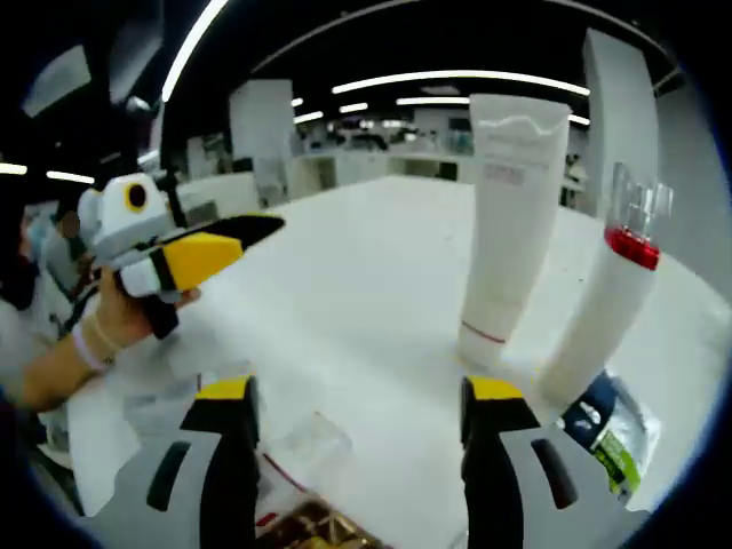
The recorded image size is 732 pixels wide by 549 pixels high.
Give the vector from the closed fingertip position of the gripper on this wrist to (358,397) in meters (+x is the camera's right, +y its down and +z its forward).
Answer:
(-0.014, 0.032, 0.028)

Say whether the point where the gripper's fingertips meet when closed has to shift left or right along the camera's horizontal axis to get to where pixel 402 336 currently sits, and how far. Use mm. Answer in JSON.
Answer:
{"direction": "right", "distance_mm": 24}

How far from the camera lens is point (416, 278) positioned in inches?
11.12

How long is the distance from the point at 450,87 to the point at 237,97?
396.8 centimetres

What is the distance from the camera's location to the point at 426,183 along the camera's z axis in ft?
2.67

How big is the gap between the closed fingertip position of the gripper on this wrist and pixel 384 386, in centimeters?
4.4

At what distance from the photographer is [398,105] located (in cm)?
378.1

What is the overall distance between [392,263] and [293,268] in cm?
13.4

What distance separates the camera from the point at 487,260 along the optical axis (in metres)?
0.13

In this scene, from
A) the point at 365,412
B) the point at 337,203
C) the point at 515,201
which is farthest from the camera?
the point at 337,203

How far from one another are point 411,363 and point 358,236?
265mm

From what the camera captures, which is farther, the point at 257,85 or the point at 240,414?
the point at 257,85

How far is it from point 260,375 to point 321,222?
364mm

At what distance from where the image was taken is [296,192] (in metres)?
3.37

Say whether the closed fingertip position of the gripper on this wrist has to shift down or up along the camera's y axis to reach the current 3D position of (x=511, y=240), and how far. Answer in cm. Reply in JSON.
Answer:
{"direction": "up", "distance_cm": 7.4}

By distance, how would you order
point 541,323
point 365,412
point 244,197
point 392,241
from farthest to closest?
point 244,197 > point 392,241 > point 541,323 > point 365,412

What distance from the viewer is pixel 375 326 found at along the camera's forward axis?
0.716ft

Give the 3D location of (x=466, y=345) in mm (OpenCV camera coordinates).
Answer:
(80, 55, 170)

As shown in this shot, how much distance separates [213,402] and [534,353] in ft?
0.76

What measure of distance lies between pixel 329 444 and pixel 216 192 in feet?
6.52

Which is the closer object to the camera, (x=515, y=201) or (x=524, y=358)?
(x=515, y=201)

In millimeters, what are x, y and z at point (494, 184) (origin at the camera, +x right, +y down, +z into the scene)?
(72, -49, 112)

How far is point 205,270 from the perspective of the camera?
0.427 feet

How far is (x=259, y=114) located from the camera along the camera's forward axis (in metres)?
3.38

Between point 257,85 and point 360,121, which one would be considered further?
point 360,121

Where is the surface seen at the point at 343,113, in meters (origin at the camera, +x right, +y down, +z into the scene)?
(-0.347, -3.093, 3.948)

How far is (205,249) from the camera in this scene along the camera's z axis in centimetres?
12.7
